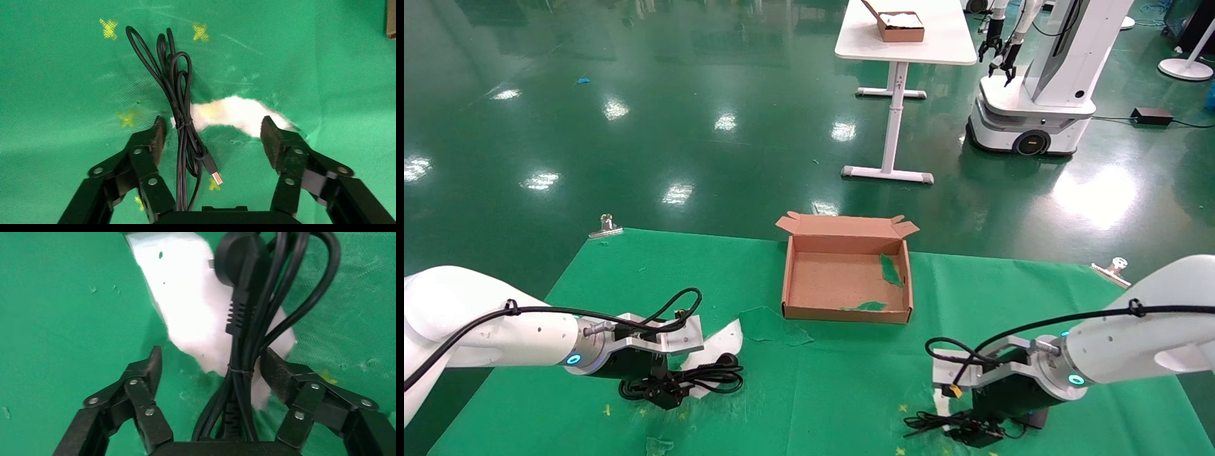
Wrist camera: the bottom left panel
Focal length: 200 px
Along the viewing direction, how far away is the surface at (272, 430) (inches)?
~6.4 in

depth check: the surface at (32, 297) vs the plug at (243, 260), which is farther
The surface at (32, 297)

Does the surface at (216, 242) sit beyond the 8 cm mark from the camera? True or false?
True

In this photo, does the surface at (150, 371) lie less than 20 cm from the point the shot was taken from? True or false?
True

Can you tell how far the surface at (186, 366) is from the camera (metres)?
~0.168 m

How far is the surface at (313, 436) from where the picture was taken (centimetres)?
~15.4 cm

